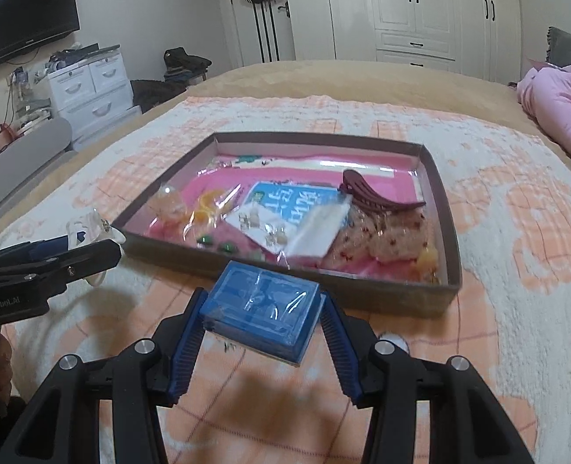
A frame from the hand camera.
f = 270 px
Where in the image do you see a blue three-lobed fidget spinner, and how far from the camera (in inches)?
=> I can't see the blue three-lobed fidget spinner here.
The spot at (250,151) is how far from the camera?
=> 15.2 inches.
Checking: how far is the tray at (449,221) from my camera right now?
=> 7.8 inches.
